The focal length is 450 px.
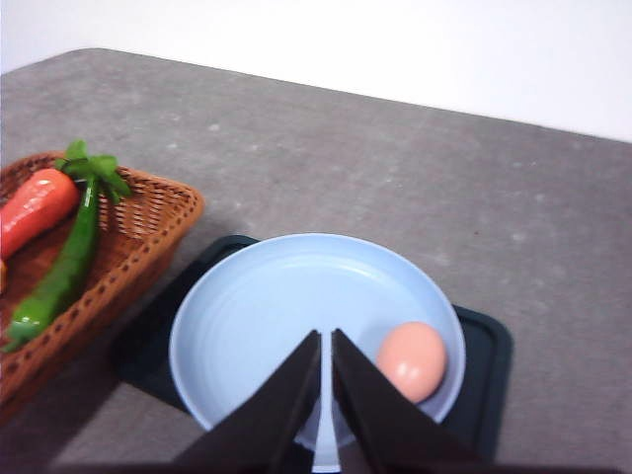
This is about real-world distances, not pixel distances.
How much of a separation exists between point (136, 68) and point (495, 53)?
0.60 m

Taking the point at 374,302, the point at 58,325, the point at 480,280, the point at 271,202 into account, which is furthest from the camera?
the point at 271,202

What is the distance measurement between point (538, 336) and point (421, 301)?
9.6cm

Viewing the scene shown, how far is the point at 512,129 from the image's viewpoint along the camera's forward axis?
0.64 metres

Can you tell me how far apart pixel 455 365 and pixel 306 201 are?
0.825 ft

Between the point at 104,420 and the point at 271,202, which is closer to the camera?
the point at 104,420

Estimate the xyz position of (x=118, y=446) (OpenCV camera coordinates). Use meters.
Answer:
(-0.127, 0.130, 0.277)

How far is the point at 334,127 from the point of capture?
2.064ft

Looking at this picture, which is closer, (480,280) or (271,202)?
(480,280)

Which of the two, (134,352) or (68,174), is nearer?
(134,352)

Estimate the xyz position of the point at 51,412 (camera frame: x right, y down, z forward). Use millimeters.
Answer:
(-178, 115, 293)

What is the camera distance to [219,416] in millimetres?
276

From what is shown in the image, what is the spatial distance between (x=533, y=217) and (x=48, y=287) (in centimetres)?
44.7

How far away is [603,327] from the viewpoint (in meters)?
0.36

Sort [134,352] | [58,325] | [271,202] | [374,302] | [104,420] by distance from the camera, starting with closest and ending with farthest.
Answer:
[58,325] → [104,420] → [134,352] → [374,302] → [271,202]

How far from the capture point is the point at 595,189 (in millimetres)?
520

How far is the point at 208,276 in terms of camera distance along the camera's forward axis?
344 millimetres

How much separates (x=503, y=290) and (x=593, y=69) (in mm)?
377

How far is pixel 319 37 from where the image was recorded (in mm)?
698

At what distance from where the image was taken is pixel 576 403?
0.31 meters

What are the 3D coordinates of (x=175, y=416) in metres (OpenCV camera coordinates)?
(-0.098, 0.118, 0.294)

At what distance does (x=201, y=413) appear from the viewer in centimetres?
26.4

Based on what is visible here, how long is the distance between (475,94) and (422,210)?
0.909ft
